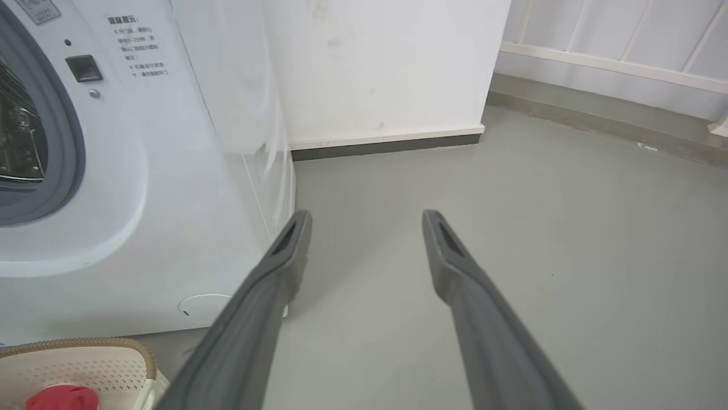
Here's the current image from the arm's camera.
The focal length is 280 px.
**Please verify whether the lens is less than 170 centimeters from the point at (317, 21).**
yes

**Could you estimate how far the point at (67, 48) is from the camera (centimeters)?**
23.0 centimeters

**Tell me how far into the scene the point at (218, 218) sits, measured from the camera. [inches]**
13.8 inches

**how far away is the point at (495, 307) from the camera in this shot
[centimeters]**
7.0 centimeters

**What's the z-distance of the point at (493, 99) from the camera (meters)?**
1.325 meters

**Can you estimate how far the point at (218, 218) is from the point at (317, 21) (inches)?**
25.5 inches

